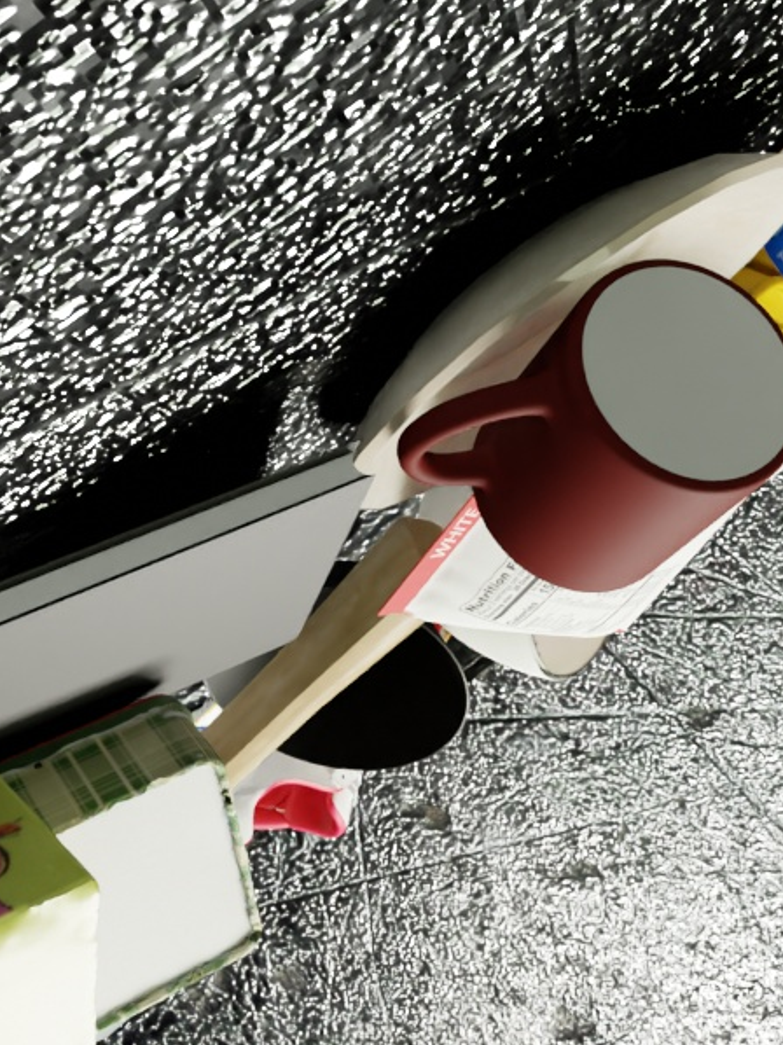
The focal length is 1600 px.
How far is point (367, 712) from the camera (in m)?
0.714
